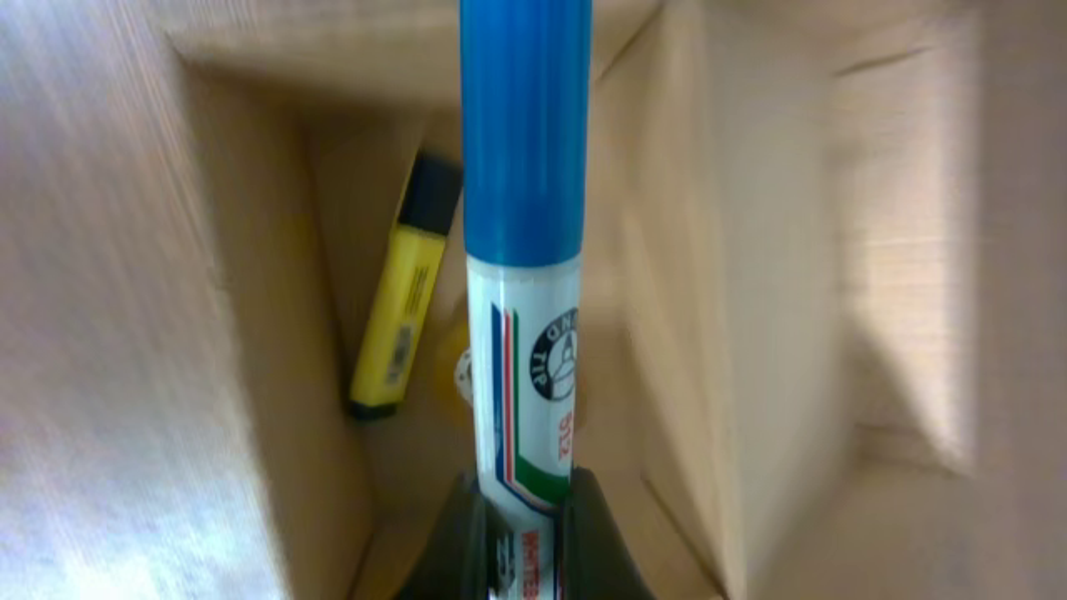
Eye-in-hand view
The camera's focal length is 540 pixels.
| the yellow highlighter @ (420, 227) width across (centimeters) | 2.2 |
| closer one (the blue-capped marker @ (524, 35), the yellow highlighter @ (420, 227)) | blue-capped marker |
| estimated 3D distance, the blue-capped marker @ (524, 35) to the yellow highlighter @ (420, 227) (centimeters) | 16.8 |
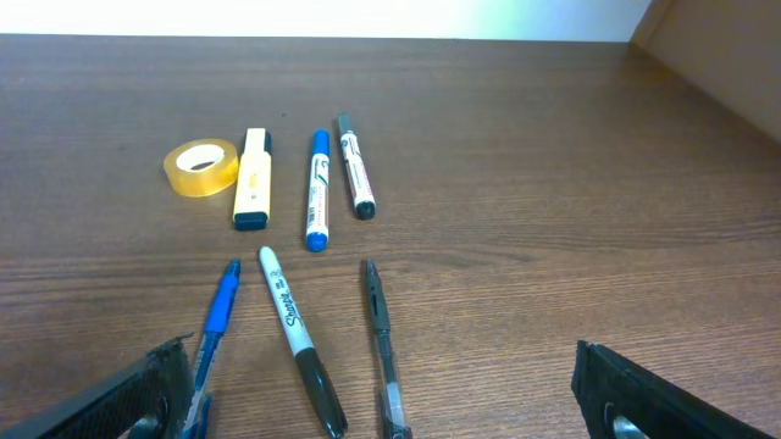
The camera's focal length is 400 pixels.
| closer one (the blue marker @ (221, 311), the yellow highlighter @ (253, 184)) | blue marker |
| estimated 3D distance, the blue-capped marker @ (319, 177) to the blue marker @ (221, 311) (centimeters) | 13.2 |
